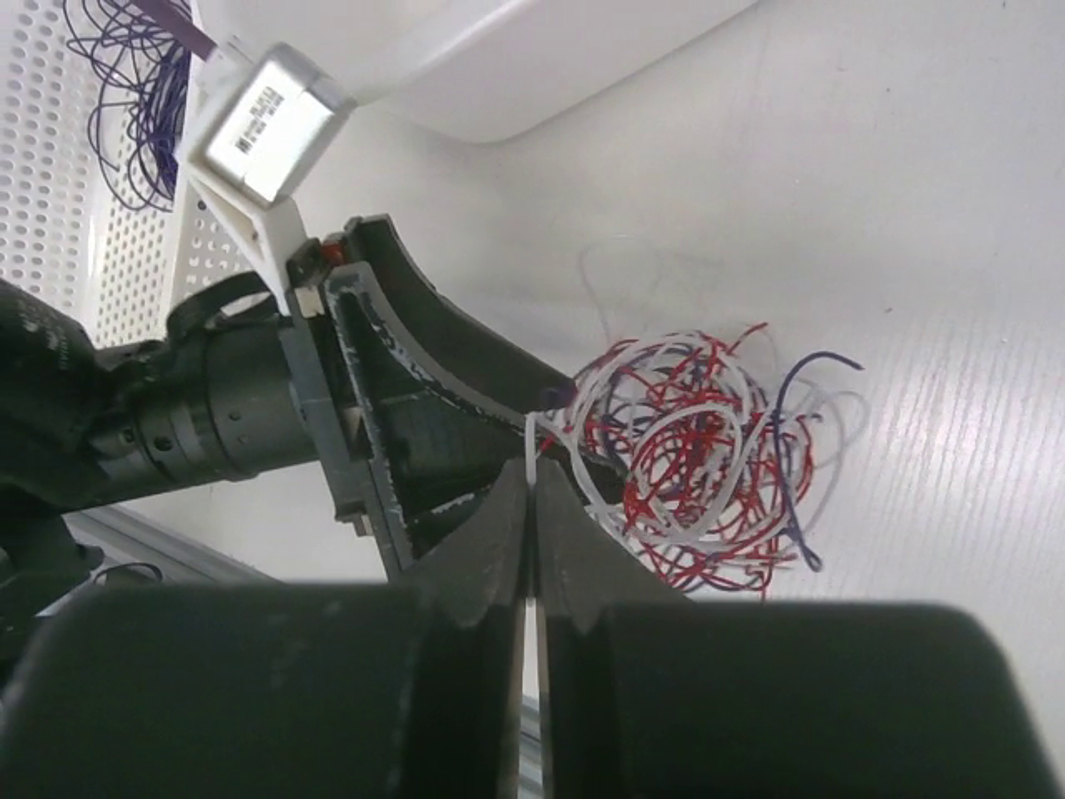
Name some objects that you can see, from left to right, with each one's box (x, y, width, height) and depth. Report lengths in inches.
white perforated basket: [0, 0, 248, 346], 21.0 in
dark blue wire bundle: [63, 0, 128, 211], 19.7 in
white plastic bin: [201, 0, 554, 143], 11.4 in

